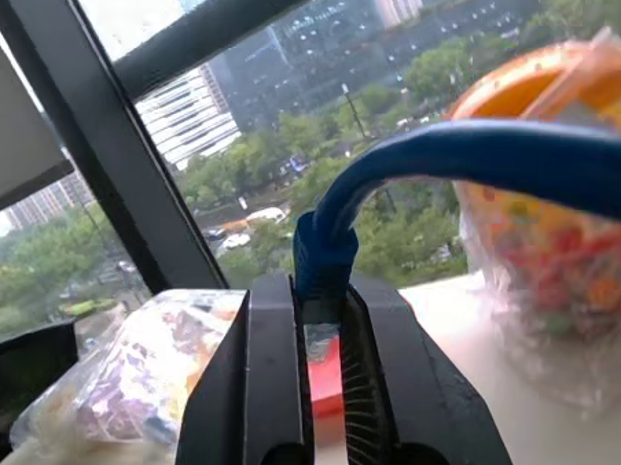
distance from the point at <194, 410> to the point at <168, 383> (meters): 0.60
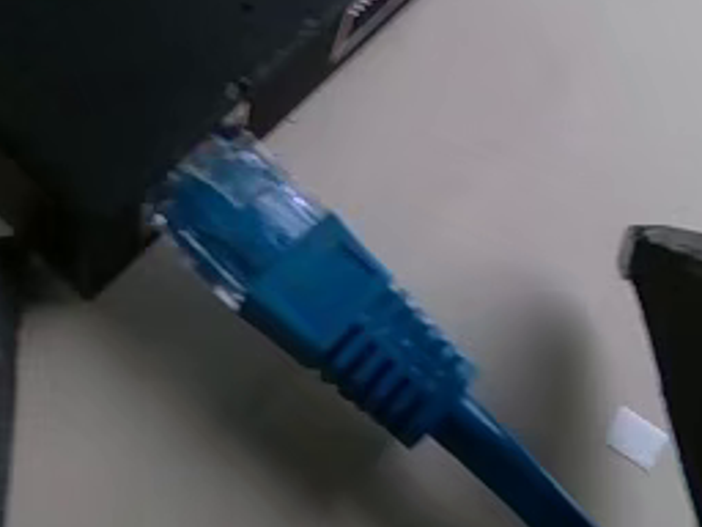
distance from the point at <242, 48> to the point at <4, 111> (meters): 0.02
